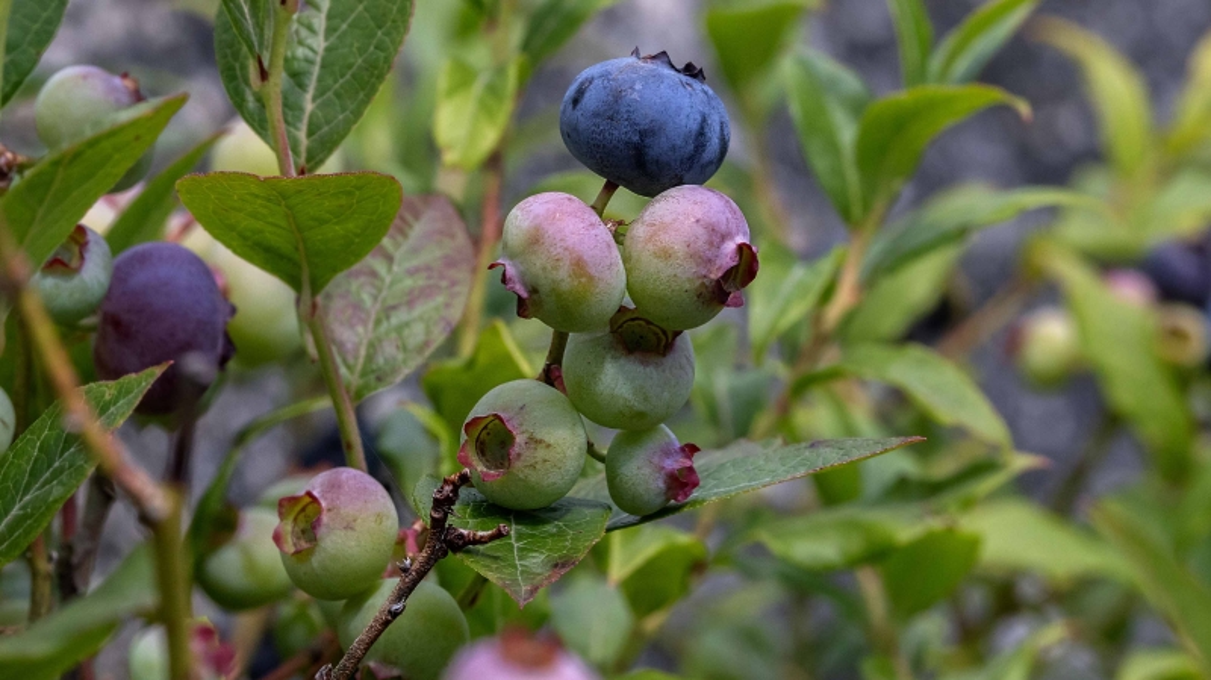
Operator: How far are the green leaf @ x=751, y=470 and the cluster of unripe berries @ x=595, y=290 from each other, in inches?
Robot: 0.9
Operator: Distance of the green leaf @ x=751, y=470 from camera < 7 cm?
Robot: no
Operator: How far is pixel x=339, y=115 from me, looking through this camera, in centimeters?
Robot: 15.1
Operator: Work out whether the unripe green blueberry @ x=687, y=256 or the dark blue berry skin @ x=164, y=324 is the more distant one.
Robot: dark blue berry skin
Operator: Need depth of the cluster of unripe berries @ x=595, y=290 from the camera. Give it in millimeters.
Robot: 124
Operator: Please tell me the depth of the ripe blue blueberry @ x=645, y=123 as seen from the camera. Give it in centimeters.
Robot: 13.2
